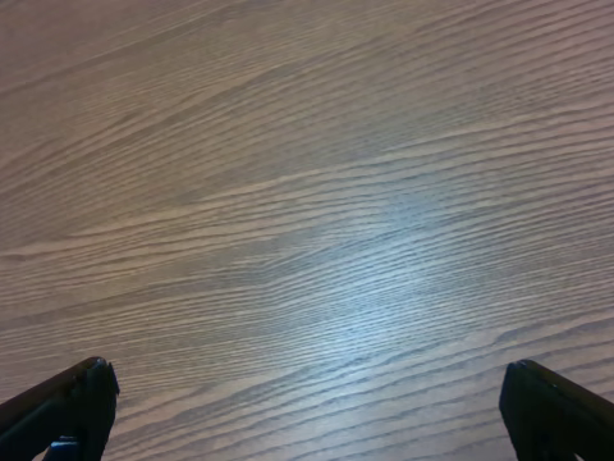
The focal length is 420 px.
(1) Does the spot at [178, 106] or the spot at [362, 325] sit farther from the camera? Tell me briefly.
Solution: The spot at [178, 106], it's more distant.
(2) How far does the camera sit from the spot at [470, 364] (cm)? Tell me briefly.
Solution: Maybe 29.2 cm.
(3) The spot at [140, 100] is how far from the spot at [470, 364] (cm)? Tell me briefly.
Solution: Around 40.3 cm, point to point.
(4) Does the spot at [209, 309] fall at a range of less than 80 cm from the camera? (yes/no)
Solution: yes
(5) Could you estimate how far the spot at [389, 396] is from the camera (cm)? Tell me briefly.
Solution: The camera is 29.9 cm from the spot at [389, 396].
